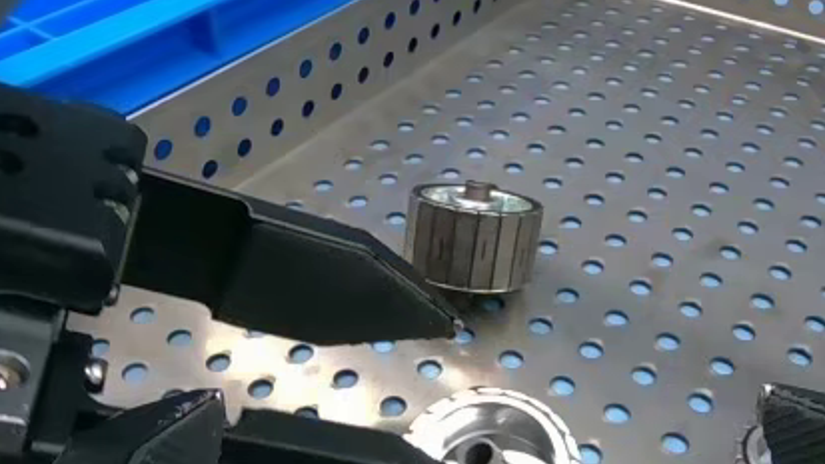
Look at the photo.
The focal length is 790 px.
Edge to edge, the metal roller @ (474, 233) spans 0.038 m.
